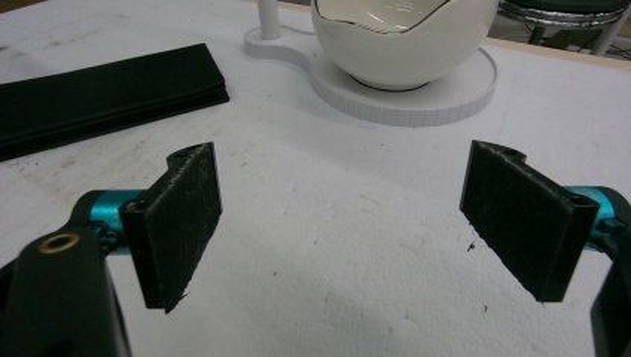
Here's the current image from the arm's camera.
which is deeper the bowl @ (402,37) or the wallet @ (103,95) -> wallet
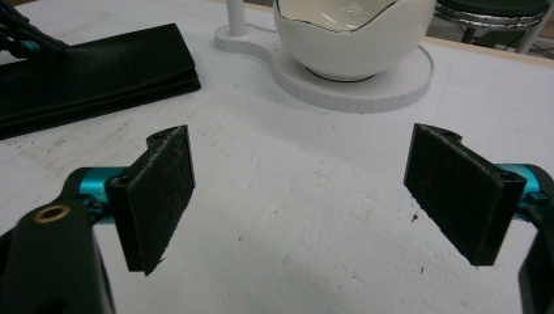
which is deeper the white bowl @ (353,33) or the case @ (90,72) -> case
